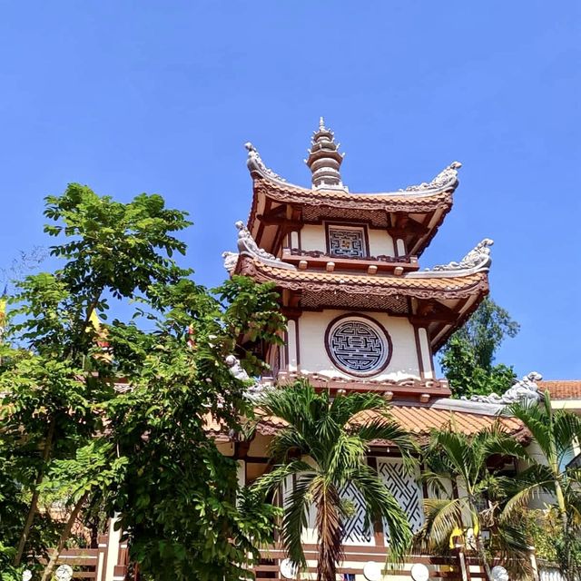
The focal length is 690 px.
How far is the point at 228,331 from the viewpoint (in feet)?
24.0

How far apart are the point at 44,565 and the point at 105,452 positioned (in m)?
1.97

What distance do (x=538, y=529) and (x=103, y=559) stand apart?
7094mm

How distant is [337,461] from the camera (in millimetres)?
8625

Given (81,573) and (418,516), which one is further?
(418,516)

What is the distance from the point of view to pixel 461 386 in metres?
24.9

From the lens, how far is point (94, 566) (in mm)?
10656

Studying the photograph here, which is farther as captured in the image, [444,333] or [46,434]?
[444,333]

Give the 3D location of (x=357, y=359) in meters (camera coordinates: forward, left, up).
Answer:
(15.45, -1.50, -1.56)

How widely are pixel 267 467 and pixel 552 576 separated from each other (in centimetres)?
528

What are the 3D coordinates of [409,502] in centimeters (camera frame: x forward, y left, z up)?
(1296, -226, -400)

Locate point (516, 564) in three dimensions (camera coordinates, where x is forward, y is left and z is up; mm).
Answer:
(10383, -3414, -4142)

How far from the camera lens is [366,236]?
17578 mm

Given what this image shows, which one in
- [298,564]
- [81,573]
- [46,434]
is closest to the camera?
[46,434]

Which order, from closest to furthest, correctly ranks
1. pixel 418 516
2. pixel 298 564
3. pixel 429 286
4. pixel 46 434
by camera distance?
pixel 46 434 < pixel 298 564 < pixel 418 516 < pixel 429 286

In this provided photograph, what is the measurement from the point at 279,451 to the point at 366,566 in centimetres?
285

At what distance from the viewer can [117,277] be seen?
7973mm

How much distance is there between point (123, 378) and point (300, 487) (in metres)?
2.73

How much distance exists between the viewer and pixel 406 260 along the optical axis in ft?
55.0

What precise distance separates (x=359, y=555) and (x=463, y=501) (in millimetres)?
2114

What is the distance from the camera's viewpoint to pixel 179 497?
661cm

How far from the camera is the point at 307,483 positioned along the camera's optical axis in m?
9.09
